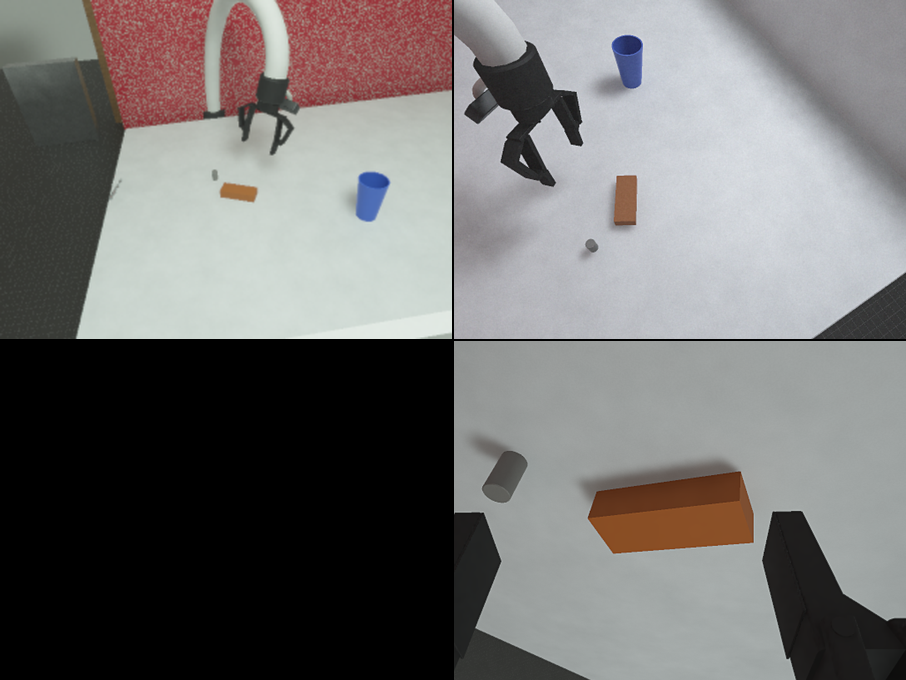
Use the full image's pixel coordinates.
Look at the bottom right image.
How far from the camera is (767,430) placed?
213 millimetres

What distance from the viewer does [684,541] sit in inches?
10.15

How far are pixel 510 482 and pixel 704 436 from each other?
0.114 metres

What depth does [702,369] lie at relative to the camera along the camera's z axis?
0.190 metres

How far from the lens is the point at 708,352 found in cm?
18.3

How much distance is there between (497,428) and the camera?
234 mm

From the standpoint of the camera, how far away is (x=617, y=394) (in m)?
0.207

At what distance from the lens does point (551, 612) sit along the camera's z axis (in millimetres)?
421

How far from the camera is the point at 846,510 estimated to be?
25.2 cm

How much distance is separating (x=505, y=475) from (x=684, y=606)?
0.201 metres

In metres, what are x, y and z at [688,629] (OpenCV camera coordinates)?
(0.008, 0.114, 0.407)

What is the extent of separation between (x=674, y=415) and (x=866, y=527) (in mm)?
139

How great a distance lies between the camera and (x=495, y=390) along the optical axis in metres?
0.213

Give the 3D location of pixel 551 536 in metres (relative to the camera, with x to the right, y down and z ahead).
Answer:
(-0.097, 0.020, 0.314)

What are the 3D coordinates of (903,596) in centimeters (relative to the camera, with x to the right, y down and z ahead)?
(16.1, 6.2, 31.5)
